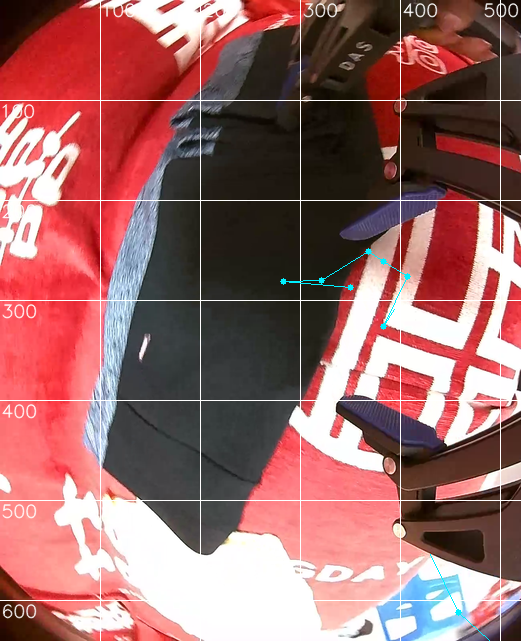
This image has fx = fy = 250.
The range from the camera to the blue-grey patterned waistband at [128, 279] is 8.6 inches.
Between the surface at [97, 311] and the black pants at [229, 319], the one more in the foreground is the black pants at [229, 319].
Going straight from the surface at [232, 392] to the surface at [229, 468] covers 2.8 inches.
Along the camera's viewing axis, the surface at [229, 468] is 7.2 inches out.
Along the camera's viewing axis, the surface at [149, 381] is 8.1 inches out.
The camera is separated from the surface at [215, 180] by 7.6 inches.
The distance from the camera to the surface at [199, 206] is 7.8 inches.
